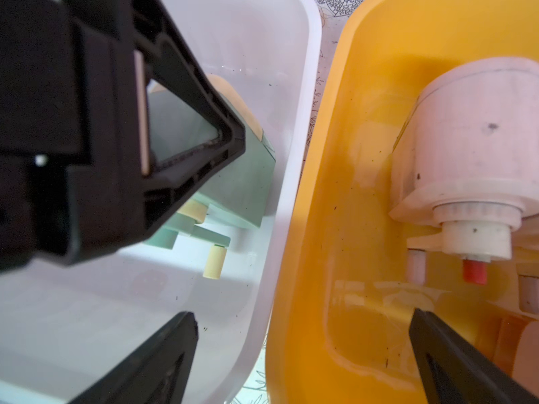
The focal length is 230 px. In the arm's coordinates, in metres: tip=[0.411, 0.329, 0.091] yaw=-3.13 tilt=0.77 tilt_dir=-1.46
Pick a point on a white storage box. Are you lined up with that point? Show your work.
White storage box: at (127, 293)
Where the gripper would land if lowered straight down: (307, 318)
Gap right in the image ~ -0.145 m
Gap up in the image ~ 0.004 m
Image right, in the arm's axes = (cos(yaw), sin(yaw)) = (cos(-3.13), sin(-3.13)) = (-1.000, -0.012)
Image up, in the arm's axes = (-sin(yaw), cos(yaw)) = (0.012, -1.000)
Move = gap right * image right + gap up * image up = -0.145 * (-1.000, -0.012) + 0.004 * (0.012, -1.000) = (0.145, -0.002) m
Goal = tip + move = (0.411, 0.329) + (0.145, -0.002) = (0.556, 0.327) m
Distance to move = sqrt(0.145**2 + (-0.002)**2) = 0.145 m
Lined up (within 0.02 m)? 0.145 >= 0.02, so no
